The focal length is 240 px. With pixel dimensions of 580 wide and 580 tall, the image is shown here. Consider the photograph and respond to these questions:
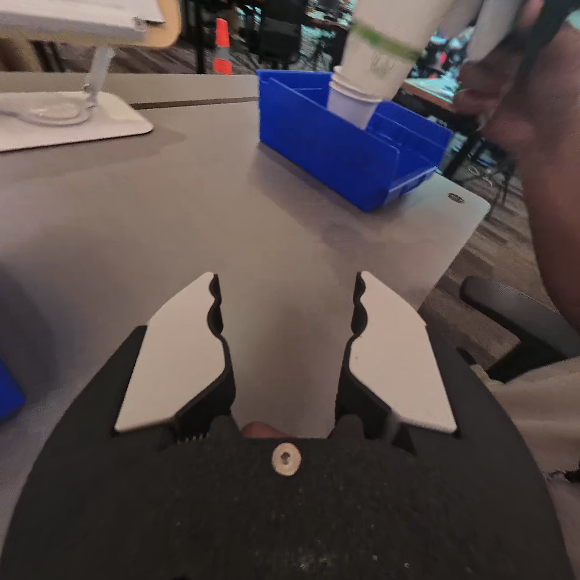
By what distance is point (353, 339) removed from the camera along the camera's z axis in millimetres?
90

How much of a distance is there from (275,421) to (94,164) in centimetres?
38.8

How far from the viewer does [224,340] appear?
3.27 inches

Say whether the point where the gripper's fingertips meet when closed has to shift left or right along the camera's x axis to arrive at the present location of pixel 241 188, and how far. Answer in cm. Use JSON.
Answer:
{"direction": "left", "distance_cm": 7.1}

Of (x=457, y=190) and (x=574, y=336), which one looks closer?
(x=574, y=336)

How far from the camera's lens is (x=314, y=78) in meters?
0.481

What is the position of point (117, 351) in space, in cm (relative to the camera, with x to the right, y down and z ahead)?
(-5.5, 2.0, 7.8)

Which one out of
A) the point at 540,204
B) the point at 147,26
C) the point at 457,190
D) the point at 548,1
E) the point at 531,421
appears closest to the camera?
the point at 548,1

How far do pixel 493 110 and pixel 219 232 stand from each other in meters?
0.328

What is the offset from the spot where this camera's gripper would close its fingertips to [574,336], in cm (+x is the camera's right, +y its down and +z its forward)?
(44.4, 8.2, 23.5)

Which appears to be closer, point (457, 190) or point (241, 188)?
point (241, 188)

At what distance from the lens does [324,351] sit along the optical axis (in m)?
0.227

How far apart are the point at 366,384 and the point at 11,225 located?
350mm

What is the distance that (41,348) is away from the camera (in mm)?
179

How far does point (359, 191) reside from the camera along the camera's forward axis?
1.240 feet

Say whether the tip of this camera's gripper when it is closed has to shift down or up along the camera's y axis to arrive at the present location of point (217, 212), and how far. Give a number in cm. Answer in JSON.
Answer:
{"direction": "up", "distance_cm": 9.1}

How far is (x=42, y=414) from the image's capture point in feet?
0.512

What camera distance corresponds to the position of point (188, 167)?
366 millimetres

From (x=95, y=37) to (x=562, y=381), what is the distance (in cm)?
62.1

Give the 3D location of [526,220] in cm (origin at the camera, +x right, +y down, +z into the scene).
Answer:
(225.8, -66.3, 232.7)

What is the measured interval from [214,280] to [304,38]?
20.423ft

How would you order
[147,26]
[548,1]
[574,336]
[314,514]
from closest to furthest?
[314,514] → [548,1] → [147,26] → [574,336]

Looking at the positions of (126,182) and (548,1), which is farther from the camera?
(126,182)

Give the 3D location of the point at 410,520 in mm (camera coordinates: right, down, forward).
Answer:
(21, 39, 41)

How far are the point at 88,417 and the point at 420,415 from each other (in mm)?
82

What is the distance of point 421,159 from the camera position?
468 mm

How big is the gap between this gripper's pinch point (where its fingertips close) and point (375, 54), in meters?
0.232
